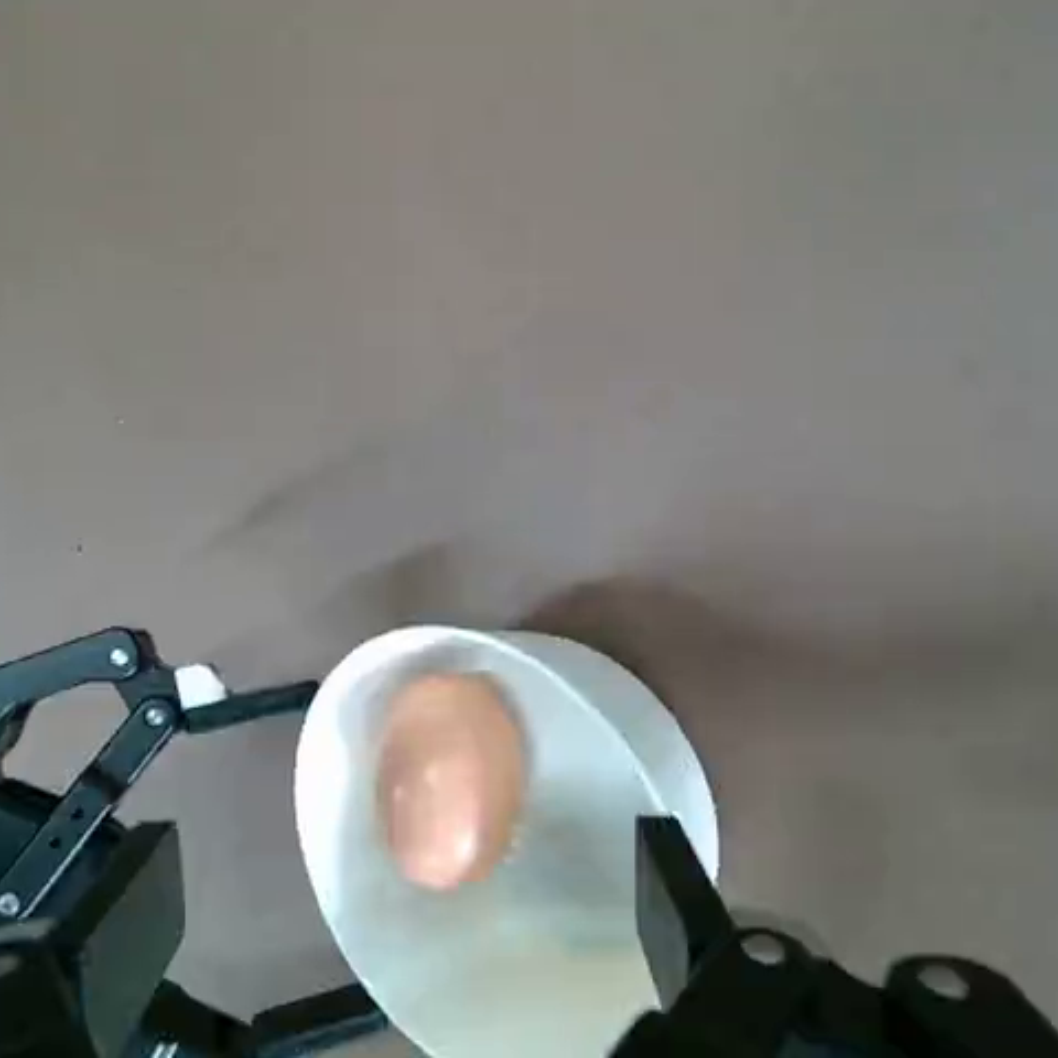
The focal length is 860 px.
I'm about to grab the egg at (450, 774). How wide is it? Around 3.9 centimeters, I'd say.
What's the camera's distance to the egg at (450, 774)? Looks like 20.9 centimeters.
